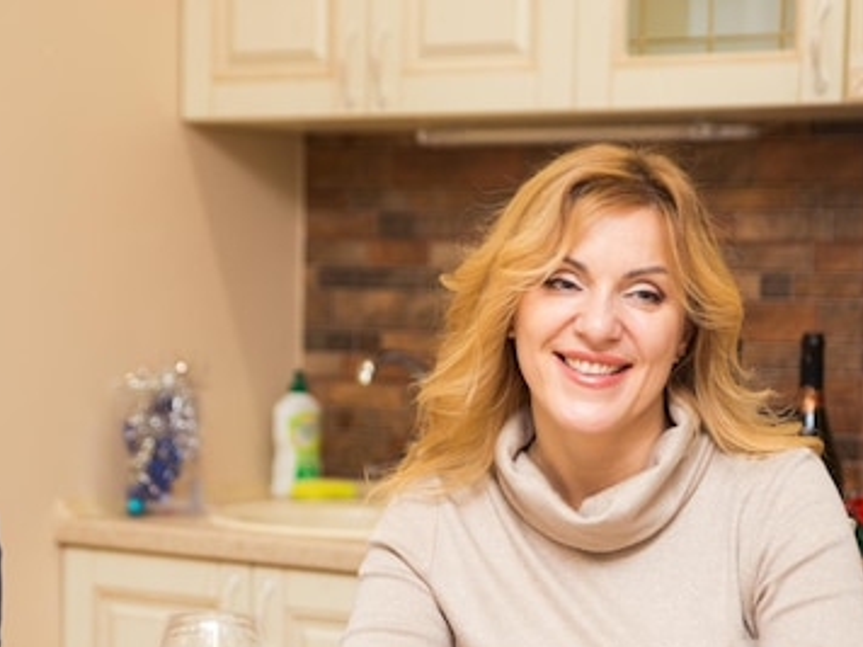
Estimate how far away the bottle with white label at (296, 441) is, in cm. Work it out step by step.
Edges: (295, 370), (295, 483)
Real size ≈ 22.5 cm
Size in the image = 483 − 370 = 113 px
Focal length ≈ 2050 px
Distance = focal length × real size / size in the image = 2050 × 22.5 / 113 = 408.2 cm
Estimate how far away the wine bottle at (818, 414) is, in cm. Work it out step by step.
Edges: (819, 331), (842, 497)
Real size ≈ 26.5 cm
Size in the image = √((842 − 819)² + (497 − 331)²) = 168 px
Distance = focal length × real size / size in the image = 2050 × 26.5 / 168 = 323.4 cm
